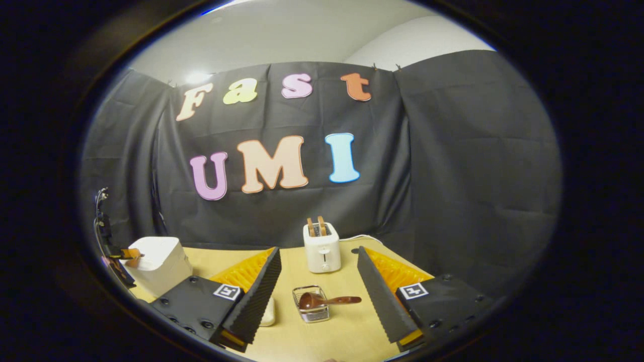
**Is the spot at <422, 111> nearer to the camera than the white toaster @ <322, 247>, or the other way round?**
The white toaster @ <322, 247> is the nearer one.

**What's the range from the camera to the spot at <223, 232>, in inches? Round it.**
The camera is 30 in from the spot at <223, 232>.

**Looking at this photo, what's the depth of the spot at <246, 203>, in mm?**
I'd estimate 795 mm.

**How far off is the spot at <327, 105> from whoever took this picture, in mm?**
Its depth is about 875 mm.

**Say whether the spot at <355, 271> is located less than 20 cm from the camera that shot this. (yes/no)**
no

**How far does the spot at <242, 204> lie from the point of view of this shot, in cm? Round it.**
Somewhere near 79 cm.

